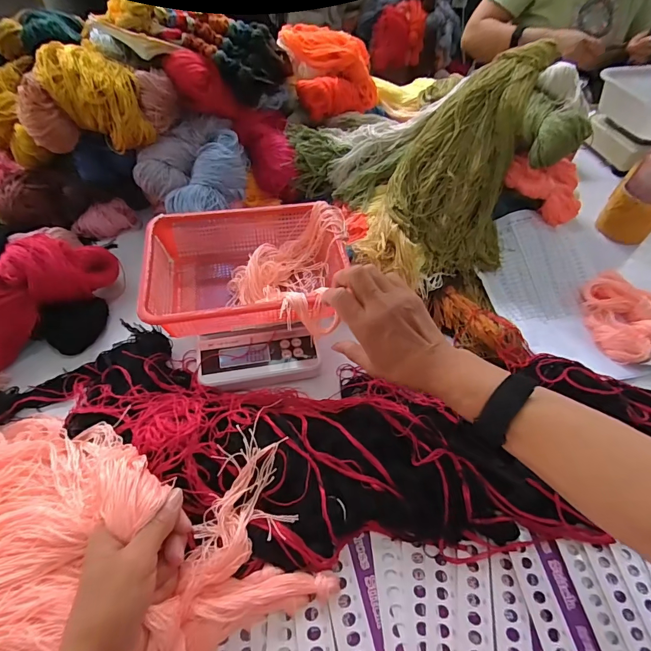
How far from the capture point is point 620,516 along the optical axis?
269mm

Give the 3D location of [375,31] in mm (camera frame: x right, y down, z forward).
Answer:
(259, -1514, 1984)

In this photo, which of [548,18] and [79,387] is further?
[548,18]

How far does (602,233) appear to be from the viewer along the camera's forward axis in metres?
0.717

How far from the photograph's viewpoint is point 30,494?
368 mm

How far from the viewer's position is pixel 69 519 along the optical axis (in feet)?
1.096

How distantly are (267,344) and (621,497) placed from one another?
366mm

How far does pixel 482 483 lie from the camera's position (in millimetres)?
402

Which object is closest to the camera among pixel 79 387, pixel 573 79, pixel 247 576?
pixel 247 576

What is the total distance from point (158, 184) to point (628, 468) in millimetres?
638

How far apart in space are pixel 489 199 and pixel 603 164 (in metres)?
0.500

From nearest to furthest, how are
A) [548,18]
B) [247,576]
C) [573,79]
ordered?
1. [247,576]
2. [573,79]
3. [548,18]

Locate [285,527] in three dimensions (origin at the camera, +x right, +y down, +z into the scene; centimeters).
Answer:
(-3.7, 18.8, 36.2)

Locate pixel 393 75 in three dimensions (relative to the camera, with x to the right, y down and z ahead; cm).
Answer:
(36.5, -134.7, 207.8)

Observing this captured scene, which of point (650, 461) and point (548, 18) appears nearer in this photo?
point (650, 461)

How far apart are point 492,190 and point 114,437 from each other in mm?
604

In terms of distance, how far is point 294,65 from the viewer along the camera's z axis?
768 mm

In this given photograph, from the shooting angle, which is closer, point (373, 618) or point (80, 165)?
point (373, 618)

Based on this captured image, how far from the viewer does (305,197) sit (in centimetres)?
65.8

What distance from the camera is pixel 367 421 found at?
1.439ft

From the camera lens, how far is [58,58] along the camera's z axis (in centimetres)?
52.7

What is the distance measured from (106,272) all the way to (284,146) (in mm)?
345

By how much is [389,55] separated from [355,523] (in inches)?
90.92
